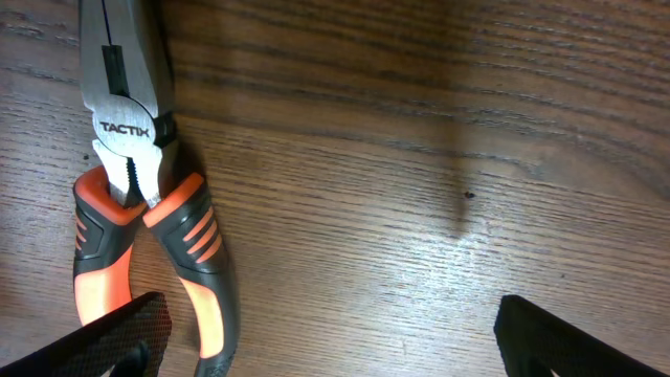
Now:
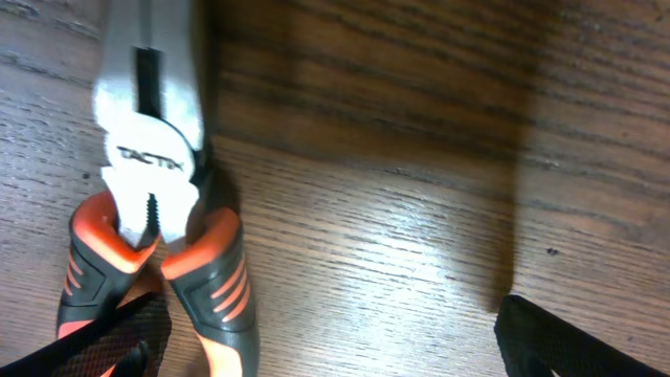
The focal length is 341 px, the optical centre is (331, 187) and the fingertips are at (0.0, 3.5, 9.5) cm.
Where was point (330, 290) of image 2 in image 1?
[288, 244]
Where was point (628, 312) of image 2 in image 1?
[553, 249]
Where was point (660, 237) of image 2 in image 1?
[557, 174]
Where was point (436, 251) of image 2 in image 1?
[372, 202]
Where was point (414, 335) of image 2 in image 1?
[369, 285]
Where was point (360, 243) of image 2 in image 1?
[306, 198]
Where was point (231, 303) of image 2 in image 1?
[202, 246]
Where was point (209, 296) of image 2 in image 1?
[182, 239]
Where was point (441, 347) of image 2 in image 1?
[395, 295]
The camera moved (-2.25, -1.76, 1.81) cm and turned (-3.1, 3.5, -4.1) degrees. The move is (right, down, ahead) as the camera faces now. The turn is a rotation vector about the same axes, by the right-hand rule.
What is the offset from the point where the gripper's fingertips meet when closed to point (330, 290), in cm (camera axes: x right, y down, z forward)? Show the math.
In image 1: (288, 244)
Lens distortion: small
Without the rotation = (288, 244) rotated by (3.1, -3.5, 4.1) degrees = (264, 222)
Disparity in y = 222 - 290 = -68 px
Pixels from centre = 222 - 187 = 35 px
Depth = (focal length · move down - pixels from centre · move ahead) / disparity = (341 · (-1.76) - 35 · 1.81) / (-68) = (-600.16 - 63.35) / (-68) = -663.51 / (-68) = 9.8 cm
Right of the camera = (x - centre x) · depth / focal length = (330 - 331) · 9.8 / 341 = 0.0 cm
Down from the camera = (y - centre y) · depth / focal length = (290 - 187) · 9.8 / 341 = 3.0 cm
From the fingertips = (right, down, depth) - fingertips = (0.0, 3.0, 9.8) - (0.0, 3.5, 9.5) = (0.0, -0.5, 0.3) cm
If I closed now, would that point be between the fingertips? yes
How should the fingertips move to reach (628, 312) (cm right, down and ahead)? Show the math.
In image 1: (553, 249)
Lens distortion: small
Without the rotation = (553, 249) rotated by (3.1, -3.5, 4.1) degrees = (519, 242)
Disparity in x = 519 - 628 = -109 px
Pixels from centre = 519 - 331 = 188 px
Depth = (focal length · move right - pixels from centre · move ahead) / disparity = (341 · (-2.25) - 188 · 1.81) / (-109) = (-767.25 - 340.28) / (-109) = -1107.53 / (-109) = 10.2 cm
Right of the camera = (x - centre x) · depth / focal length = (628 - 331) · 10.2 / 341 = 8.9 cm
Down from the camera = (y - centre y) · depth / focal length = (312 - 187) · 10.2 / 341 = 3.7 cm
From the fingertips = (right, down, depth) - fingertips = (8.9, 3.7, 10.2) - (0.0, 3.5, 9.5) = (8.9, 0.2, 0.7) cm
If I closed now, would that point be between the fingertips? no
